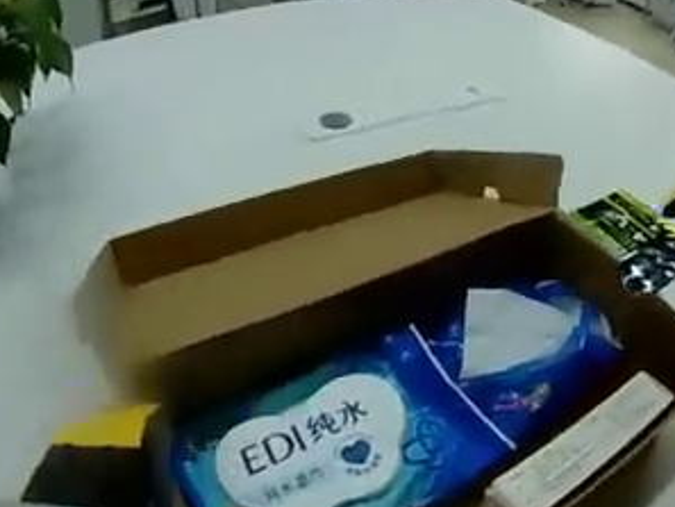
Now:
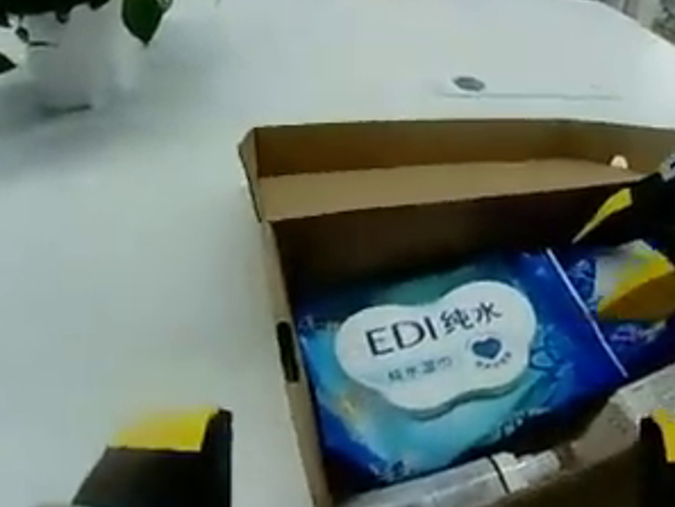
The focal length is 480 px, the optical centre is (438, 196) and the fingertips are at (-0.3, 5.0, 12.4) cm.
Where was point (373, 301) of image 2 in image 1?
[246, 413]
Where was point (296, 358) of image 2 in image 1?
[171, 504]
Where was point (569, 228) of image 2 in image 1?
[439, 289]
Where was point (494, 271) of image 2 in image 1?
[357, 363]
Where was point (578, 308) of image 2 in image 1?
[449, 387]
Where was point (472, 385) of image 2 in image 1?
[347, 494]
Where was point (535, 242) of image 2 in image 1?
[398, 319]
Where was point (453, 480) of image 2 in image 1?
out of view
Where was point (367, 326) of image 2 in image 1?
[241, 443]
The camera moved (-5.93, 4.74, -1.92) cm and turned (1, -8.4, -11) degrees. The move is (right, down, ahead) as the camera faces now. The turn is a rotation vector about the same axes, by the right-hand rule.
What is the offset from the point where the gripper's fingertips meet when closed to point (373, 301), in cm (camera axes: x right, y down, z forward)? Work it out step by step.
In image 1: (246, 413)
Lens distortion: too large to triangulate
Depth ≈ 26.4 cm
Right of the camera = (x − centre x) × depth / focal length = (373 − 438) × 26.4 / 480 = -3.6 cm
Down from the camera = (y − centre y) × depth / focal length = (301 − 196) × 26.4 / 480 = 5.8 cm
Offset = (right, down, depth) − fingertips = (-3.6, 5.8, 26.4) − (-0.3, 5.0, 12.4) = (-3.3, 0.8, 14.0) cm
Would closing now pinch that exact spot? no
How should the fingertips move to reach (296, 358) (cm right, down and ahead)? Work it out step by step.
In image 1: (171, 504)
Lens distortion: too large to triangulate
Depth ≈ 18.0 cm
Right of the camera ≈ -5.7 cm
Down from the camera ≈ 6.5 cm
Offset = (right, down, depth) − fingertips = (-5.7, 6.5, 18.0) − (-0.3, 5.0, 12.4) = (-5.4, 1.5, 5.6) cm
Would closing now pinch that exact spot? no
